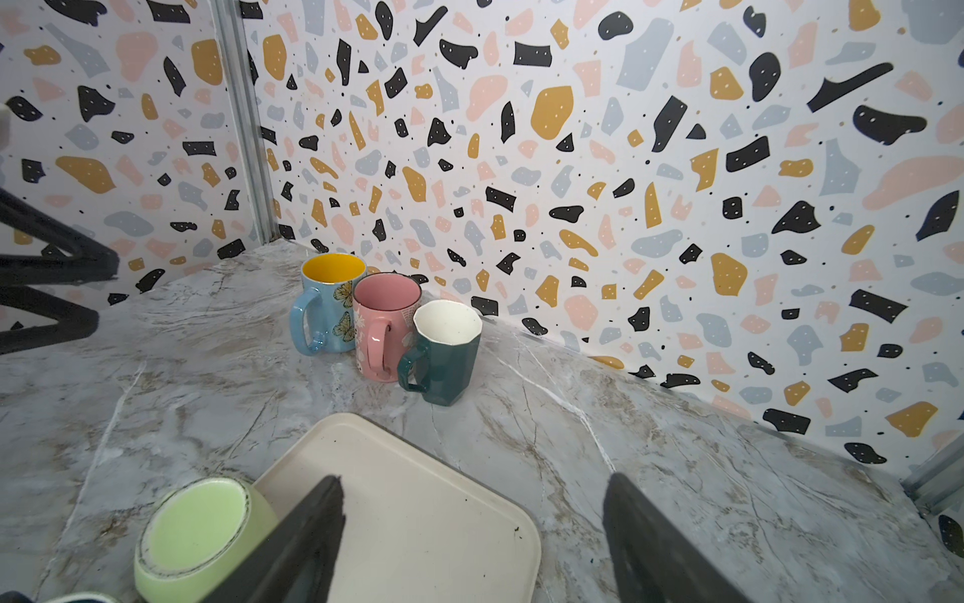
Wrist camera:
Operator: Seen from the wrist camera, if the gripper carried a box over to the pink mug at (376, 290), which way would the gripper move, right or left?
1) left
2) right
Robot: 1)
Operator: Would rotating the camera to the right push the handle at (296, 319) further from the centre of view?
1) yes
2) no
Robot: 1)
